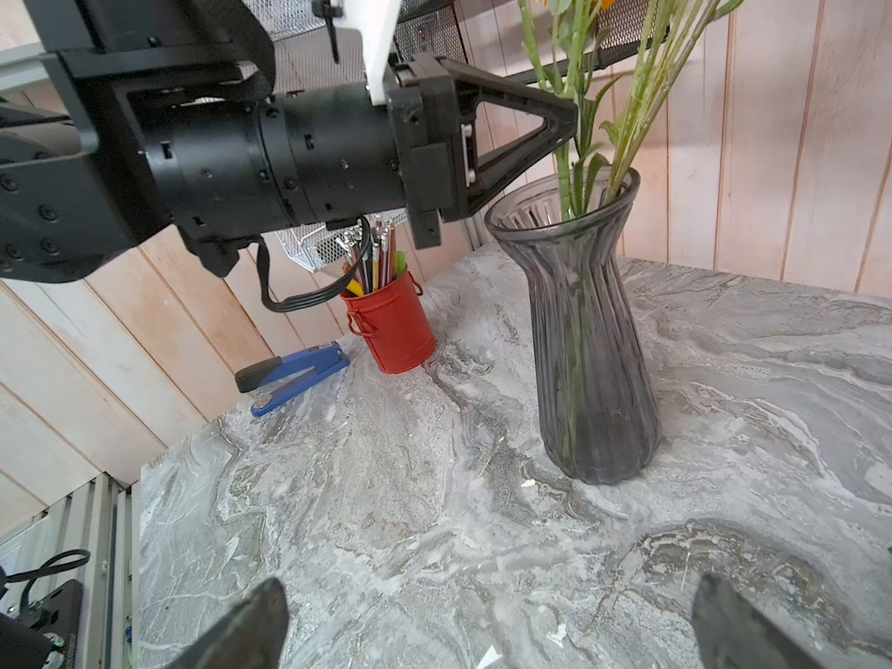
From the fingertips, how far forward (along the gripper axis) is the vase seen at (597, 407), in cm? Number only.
18.2
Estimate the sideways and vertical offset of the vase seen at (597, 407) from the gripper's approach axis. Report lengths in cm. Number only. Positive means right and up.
(7.0, -6.4)
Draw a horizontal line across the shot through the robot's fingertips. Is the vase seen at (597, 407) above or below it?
above
